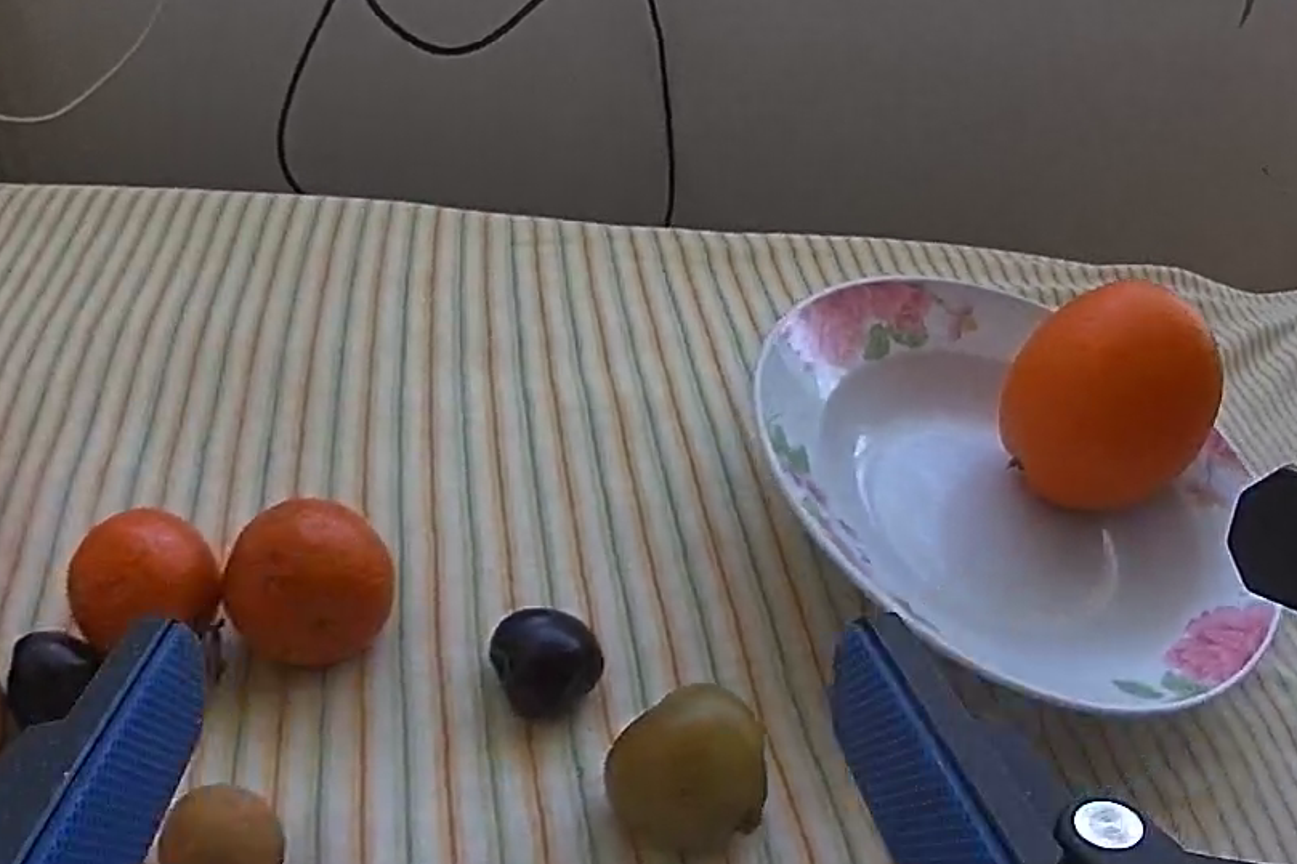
Would the left arm have the shorter reach to the floral white plate at column 874, row 456, if arms stood at the photo's left and right edges? no
Imagine wiping the image blank with a sideways stroke beginning at the right border. Does the floral white plate at column 874, row 456 vanish ahead of the centre point? yes
